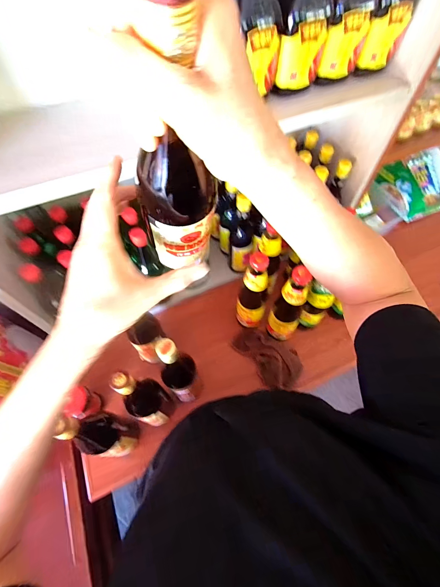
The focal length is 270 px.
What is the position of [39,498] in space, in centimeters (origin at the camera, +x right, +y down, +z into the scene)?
(-38.4, 43.7, 59.0)

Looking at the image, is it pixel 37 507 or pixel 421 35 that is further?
pixel 37 507

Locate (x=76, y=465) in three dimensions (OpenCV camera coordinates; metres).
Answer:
(-0.337, 0.403, 0.648)

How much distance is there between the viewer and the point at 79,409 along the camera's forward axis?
556 mm

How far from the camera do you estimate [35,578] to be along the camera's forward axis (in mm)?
515

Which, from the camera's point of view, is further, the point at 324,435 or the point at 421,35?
the point at 421,35

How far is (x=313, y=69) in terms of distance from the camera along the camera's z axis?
46.0 cm

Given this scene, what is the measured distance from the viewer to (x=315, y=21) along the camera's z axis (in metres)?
0.407

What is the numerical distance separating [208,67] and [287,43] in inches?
16.08

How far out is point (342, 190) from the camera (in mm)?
733

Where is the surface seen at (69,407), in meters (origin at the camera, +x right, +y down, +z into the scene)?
(-0.296, 0.225, 0.542)

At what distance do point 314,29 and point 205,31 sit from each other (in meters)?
0.427

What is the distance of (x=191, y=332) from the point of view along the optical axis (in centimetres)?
78.3

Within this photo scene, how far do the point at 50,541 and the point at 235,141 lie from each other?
0.797 metres

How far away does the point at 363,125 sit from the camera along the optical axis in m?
0.619

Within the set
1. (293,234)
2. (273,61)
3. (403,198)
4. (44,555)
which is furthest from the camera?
(403,198)

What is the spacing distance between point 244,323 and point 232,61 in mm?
631

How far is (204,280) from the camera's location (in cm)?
74.9

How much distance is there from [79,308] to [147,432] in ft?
1.675

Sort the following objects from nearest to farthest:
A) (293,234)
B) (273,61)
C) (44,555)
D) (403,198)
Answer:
(293,234) → (273,61) → (44,555) → (403,198)

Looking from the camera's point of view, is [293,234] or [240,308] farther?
[240,308]

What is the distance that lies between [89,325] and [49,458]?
606 millimetres

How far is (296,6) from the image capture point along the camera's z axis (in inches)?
15.31
